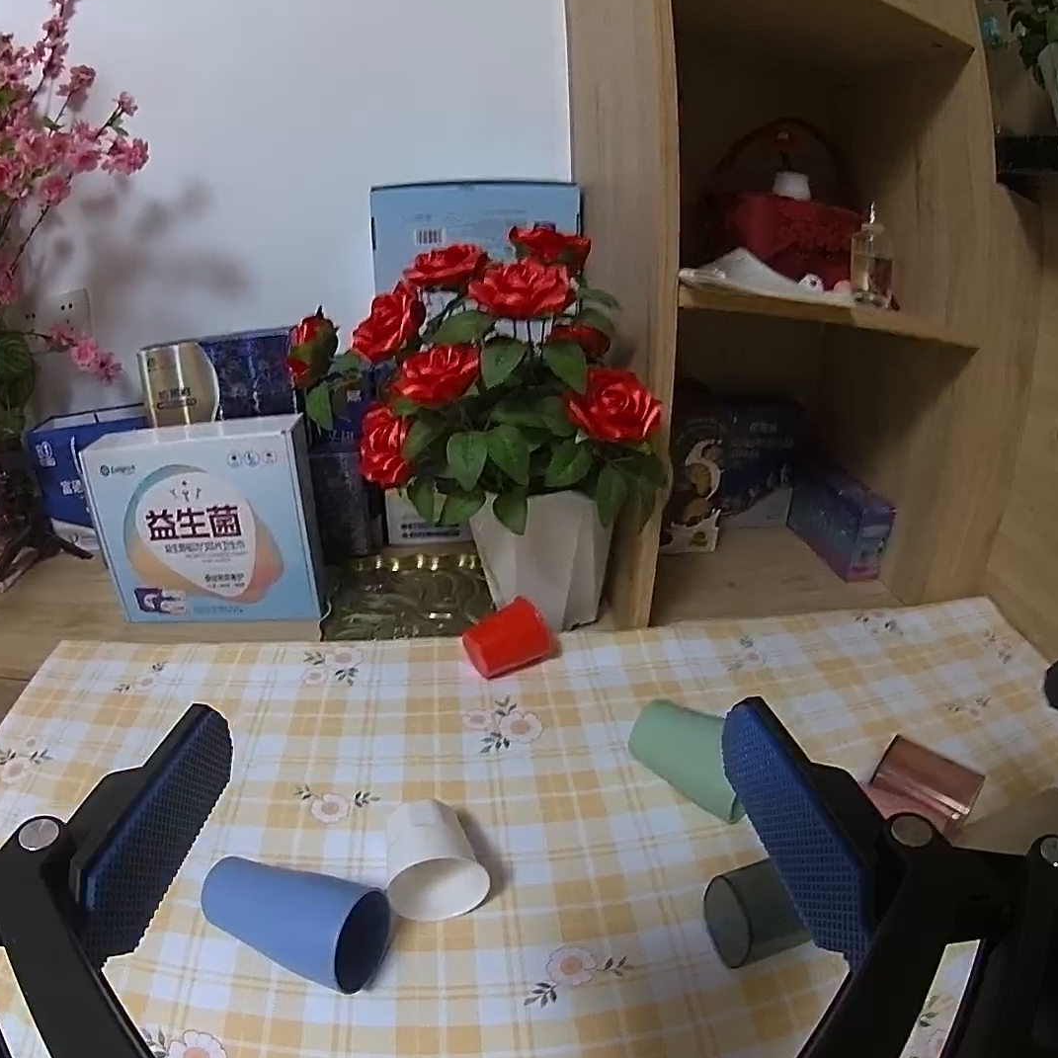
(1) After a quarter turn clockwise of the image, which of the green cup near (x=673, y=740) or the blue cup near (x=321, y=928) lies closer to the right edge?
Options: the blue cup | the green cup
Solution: the green cup
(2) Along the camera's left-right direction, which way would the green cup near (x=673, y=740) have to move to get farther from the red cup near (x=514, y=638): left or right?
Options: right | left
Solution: right
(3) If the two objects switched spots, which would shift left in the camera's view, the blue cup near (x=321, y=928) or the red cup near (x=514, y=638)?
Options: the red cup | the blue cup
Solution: the red cup
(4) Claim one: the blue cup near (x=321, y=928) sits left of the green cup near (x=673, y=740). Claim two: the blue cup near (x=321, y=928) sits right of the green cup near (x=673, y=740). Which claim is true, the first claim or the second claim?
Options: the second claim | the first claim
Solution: the first claim
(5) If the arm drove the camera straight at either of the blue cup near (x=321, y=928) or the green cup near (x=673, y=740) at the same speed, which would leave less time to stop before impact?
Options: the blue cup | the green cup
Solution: the blue cup
